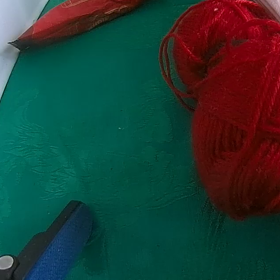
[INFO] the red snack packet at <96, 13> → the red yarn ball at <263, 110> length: 17.5 centimetres.
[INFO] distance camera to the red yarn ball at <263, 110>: 7.4 centimetres.
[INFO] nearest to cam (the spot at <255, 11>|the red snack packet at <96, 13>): The spot at <255, 11>.
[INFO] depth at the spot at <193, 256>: 10.7 centimetres.
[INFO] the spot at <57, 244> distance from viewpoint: 9.2 centimetres.
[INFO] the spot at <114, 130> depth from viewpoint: 15.2 centimetres.
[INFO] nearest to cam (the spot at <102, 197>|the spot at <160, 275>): The spot at <160, 275>.
